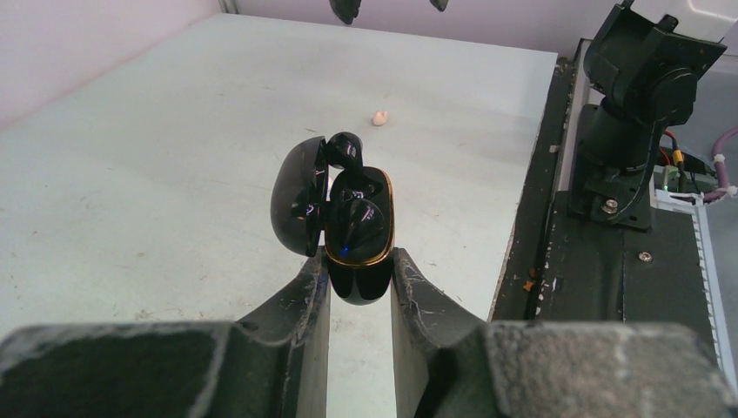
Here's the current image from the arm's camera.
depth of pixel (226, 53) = 66.8 cm
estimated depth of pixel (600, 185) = 36.2 cm
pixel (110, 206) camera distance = 41.3 cm
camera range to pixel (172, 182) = 43.4 cm
